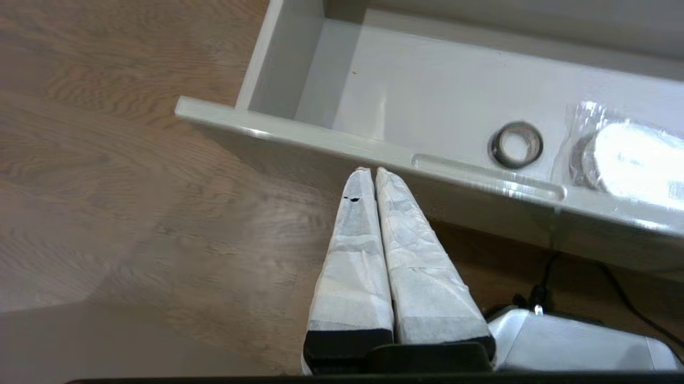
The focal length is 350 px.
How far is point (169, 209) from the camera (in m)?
0.96
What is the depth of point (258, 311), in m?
0.88
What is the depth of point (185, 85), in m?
1.04
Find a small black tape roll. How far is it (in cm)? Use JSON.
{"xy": [519, 128], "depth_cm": 49.3}
